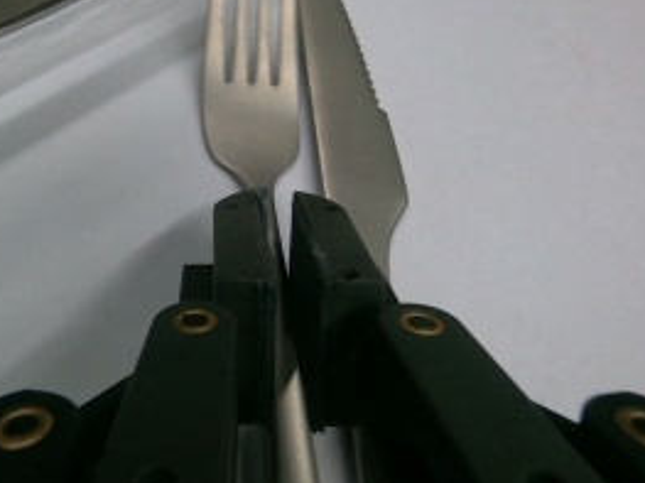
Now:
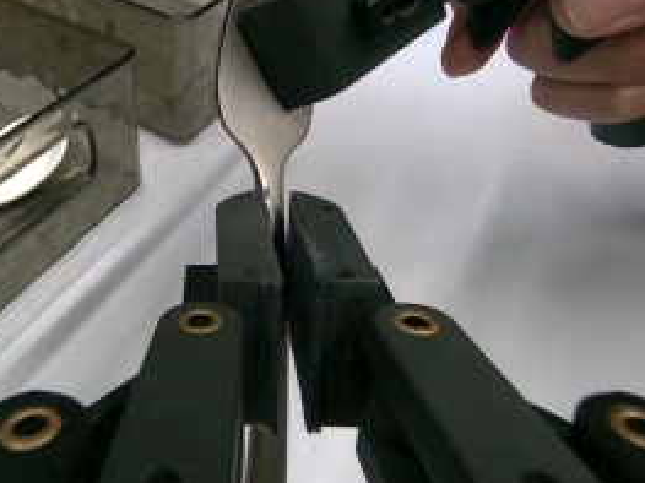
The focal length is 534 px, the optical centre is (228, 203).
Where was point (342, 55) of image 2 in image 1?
moved
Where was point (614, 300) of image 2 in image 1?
out of view
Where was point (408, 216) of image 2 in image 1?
out of view
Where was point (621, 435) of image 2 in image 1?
on the gripper
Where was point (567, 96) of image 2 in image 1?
out of view
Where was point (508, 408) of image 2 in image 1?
on the gripper
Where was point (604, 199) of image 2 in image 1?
out of view
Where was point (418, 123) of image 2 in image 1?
out of view
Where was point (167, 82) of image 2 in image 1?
out of view
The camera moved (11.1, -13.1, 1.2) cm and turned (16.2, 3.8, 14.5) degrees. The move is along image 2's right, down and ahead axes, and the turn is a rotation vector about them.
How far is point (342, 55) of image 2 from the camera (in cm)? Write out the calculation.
In image 1: it moved, so can't triangulate
Estimated depth ≈ 10.4 cm
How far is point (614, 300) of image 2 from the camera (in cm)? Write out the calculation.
In image 1: out of view, so can't triangulate
Estimated depth ≈ 24.0 cm
